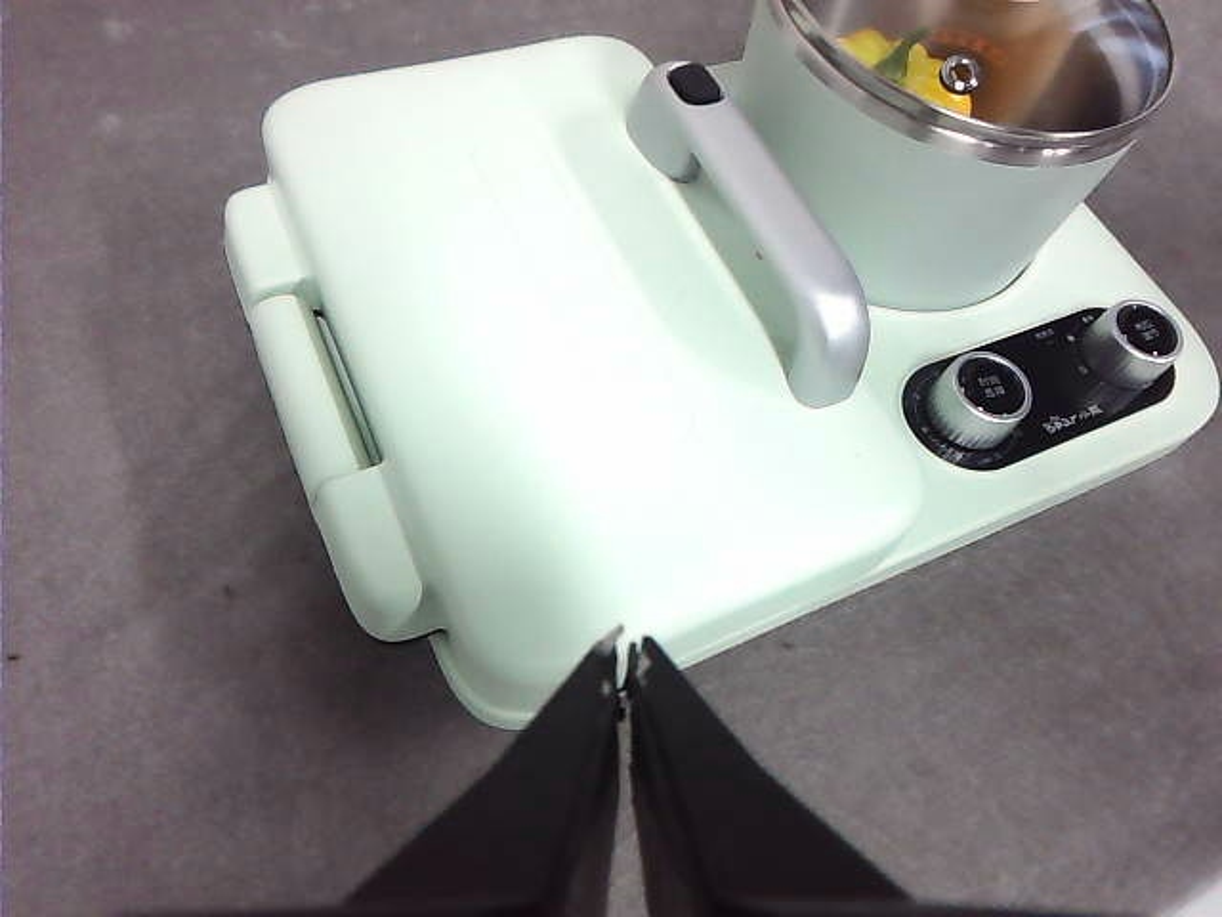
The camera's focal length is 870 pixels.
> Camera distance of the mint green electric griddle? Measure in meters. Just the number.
0.285
